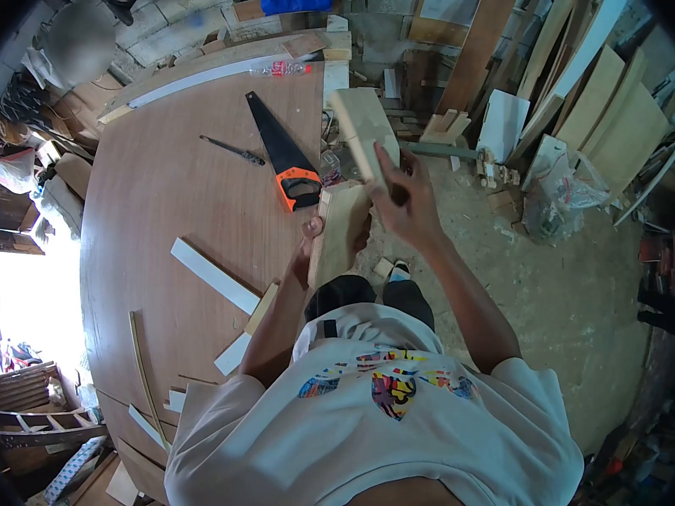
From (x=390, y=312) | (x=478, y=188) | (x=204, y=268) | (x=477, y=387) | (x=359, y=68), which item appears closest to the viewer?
(x=477, y=387)

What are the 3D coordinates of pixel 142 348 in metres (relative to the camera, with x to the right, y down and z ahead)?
(-0.765, 0.365, 0.752)

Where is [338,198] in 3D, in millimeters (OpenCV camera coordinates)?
(1, -66, 313)

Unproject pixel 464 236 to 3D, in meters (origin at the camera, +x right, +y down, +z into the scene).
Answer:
(0.800, -0.109, 1.499)

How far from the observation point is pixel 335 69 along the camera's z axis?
2.556 feet

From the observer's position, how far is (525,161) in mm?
1447

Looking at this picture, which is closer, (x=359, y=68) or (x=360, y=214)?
(x=360, y=214)

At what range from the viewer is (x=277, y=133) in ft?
2.533

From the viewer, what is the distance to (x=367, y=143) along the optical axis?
0.323 metres

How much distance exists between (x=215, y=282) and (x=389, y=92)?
153.5 centimetres

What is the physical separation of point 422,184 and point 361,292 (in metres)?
0.306

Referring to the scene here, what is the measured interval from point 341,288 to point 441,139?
4.297 feet

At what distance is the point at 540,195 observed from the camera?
1.193 m

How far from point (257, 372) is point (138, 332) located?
0.767 meters

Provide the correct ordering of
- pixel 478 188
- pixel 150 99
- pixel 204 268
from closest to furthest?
pixel 204 268, pixel 150 99, pixel 478 188

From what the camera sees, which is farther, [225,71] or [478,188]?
[478,188]

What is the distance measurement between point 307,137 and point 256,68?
38.1 centimetres

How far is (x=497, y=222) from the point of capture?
150.7 centimetres

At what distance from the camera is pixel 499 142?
137.7 cm

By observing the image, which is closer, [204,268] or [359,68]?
[204,268]

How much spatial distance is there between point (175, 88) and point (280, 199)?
31.52 inches

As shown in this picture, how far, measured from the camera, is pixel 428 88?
134.9 centimetres

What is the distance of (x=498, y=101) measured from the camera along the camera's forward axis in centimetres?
115.9
